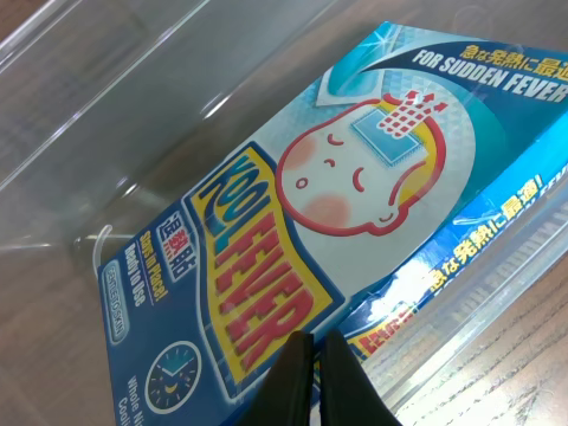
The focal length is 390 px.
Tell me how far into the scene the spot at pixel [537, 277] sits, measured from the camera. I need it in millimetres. It's 183 mm away.
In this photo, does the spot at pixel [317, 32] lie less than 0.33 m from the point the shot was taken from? Yes
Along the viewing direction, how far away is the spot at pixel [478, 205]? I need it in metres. I'd say 0.092 m.
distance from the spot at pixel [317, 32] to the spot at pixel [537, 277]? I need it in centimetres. It comes to 16.7 cm.
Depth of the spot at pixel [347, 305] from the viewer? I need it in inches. 3.7 in or so.
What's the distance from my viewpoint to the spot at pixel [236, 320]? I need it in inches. Somewhere near 4.3 in.
